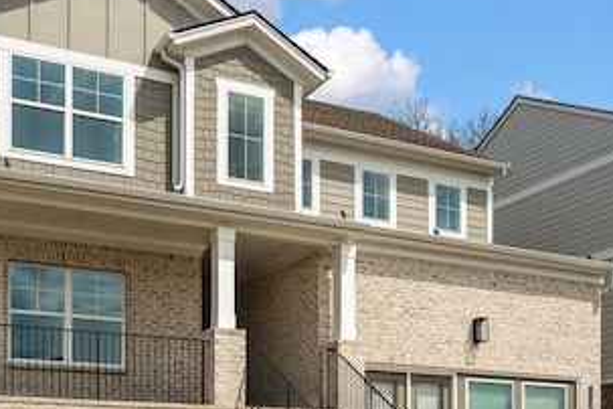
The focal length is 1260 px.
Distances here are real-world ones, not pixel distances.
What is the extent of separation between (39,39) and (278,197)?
4.50 metres

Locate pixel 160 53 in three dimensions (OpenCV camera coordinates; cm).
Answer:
(-228, -236, 1964)

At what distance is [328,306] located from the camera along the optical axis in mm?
18956

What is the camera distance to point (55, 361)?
1814cm

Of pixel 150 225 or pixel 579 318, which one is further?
pixel 579 318

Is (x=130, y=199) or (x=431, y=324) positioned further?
(x=431, y=324)

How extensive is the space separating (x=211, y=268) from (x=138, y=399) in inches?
88.1

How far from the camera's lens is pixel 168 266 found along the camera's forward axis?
63.6 ft

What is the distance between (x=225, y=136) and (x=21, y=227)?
3712 millimetres

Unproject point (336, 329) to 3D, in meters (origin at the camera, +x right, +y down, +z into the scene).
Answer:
(0.45, 1.85, 18.77)

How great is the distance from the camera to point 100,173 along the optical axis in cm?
1877

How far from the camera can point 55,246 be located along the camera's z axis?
18455mm

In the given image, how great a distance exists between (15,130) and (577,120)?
15.9 m

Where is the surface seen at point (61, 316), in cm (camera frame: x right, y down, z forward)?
(-360, 165, 1841)

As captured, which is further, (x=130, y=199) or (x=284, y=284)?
(x=284, y=284)

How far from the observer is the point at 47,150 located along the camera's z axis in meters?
18.4

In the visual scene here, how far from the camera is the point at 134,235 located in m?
18.8

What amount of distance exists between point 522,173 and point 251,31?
13233mm

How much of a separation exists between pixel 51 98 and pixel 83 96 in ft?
1.66

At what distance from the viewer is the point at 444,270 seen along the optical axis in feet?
66.3

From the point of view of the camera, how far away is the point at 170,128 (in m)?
19.7
